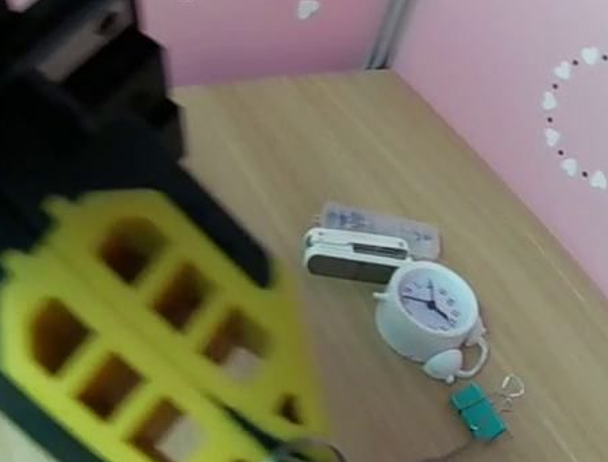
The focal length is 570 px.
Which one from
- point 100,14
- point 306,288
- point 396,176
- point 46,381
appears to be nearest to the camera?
point 46,381

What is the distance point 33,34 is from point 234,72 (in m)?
0.754

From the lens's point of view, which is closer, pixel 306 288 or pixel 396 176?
pixel 306 288

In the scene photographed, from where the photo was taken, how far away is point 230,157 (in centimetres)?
63.3

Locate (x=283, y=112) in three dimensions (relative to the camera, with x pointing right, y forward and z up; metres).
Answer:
(-0.028, 0.722, 0.151)

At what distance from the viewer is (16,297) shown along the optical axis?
0.080 metres

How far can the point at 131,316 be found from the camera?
0.280 ft

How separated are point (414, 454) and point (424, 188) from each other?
345mm

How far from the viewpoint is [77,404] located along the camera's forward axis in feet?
0.262

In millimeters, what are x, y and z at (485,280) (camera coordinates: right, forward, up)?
(194, 587, -52)

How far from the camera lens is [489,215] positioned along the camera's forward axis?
67.1cm

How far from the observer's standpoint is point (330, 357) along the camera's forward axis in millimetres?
476

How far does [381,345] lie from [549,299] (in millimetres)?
224

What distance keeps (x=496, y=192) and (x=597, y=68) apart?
0.700 feet

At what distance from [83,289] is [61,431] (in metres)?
0.023

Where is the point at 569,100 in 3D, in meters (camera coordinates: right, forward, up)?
(0.323, 0.634, 0.164)

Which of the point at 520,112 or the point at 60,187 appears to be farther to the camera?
the point at 520,112

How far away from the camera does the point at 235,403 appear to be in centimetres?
8.8

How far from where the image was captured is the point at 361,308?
1.713ft

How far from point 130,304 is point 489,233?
2.010 ft

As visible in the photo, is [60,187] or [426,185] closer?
[60,187]

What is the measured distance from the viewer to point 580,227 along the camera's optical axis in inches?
25.57

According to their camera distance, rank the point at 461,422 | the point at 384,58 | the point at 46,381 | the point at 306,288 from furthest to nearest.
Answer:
the point at 384,58 > the point at 306,288 > the point at 461,422 > the point at 46,381
